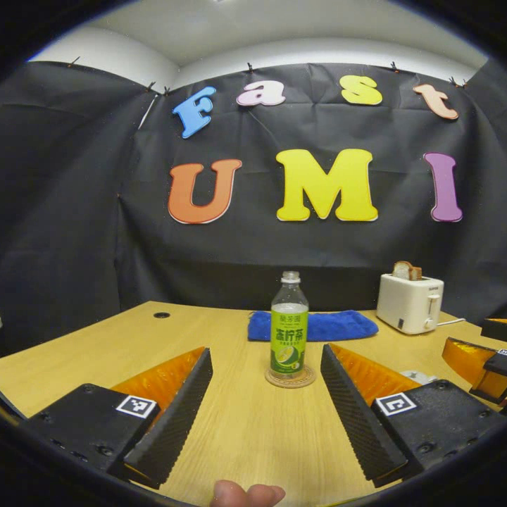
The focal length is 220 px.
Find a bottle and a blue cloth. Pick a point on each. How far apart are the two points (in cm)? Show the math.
Bottle: at (290, 303), depth ≈ 32.1 cm
Blue cloth: at (346, 324), depth ≈ 52.7 cm
Gap in the image plane ≈ 21.0 cm
Depth gap = 52.7 - 32.1 = 20.6 cm
Distance = √(gap in the image plane² + depth gap²) = √(21.0² + 20.6²) = 29.4 cm
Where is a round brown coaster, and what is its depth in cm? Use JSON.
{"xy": [306, 377], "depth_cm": 31.6}
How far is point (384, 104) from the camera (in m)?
0.627
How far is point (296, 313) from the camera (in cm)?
31.4
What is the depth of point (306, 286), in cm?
68.7
